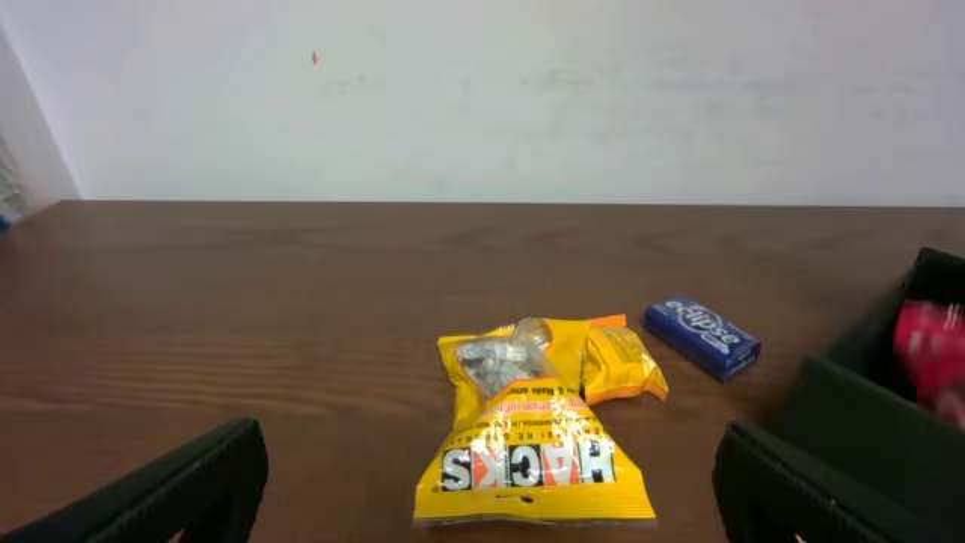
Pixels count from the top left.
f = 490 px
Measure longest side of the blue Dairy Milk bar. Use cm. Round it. 8 cm
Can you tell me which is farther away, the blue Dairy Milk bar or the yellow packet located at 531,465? The blue Dairy Milk bar
